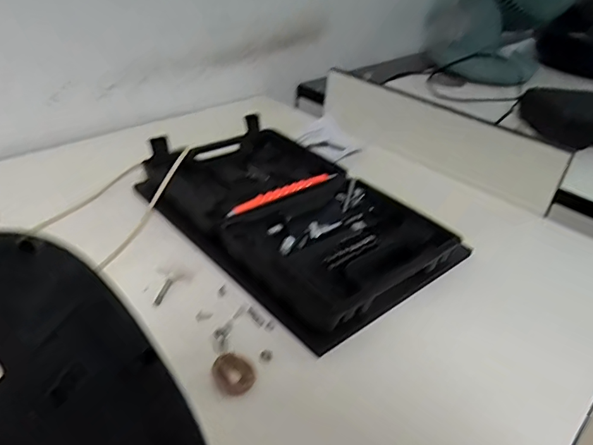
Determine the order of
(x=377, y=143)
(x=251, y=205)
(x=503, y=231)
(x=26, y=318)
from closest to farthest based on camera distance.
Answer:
(x=26, y=318) → (x=251, y=205) → (x=503, y=231) → (x=377, y=143)

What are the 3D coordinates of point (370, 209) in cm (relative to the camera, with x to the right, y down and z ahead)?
(9.0, -1.6, 59.4)

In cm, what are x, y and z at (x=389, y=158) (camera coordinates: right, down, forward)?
(15.2, -10.4, 79.7)

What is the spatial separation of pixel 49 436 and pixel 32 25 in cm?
59.5

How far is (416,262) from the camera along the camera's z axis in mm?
469

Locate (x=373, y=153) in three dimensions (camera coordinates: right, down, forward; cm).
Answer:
(12.8, -11.6, 81.2)

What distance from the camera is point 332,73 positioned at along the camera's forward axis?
804 mm

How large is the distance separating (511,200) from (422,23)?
0.821m

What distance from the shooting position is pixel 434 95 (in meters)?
1.037

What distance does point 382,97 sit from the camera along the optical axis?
75.2 centimetres

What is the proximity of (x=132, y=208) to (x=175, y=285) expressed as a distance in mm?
241

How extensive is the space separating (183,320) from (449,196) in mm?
464

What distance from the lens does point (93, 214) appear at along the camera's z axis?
667 mm

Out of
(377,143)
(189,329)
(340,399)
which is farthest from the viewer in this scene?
(377,143)

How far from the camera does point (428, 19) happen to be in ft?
4.196

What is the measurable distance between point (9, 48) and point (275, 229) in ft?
1.410

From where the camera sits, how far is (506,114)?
35.72 inches

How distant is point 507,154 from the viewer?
68.4 centimetres

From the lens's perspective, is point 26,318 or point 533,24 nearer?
point 26,318

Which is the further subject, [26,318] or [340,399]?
[340,399]

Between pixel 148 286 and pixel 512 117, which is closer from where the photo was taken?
pixel 148 286

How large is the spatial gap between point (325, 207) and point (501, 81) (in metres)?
0.809

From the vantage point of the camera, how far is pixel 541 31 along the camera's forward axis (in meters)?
1.265
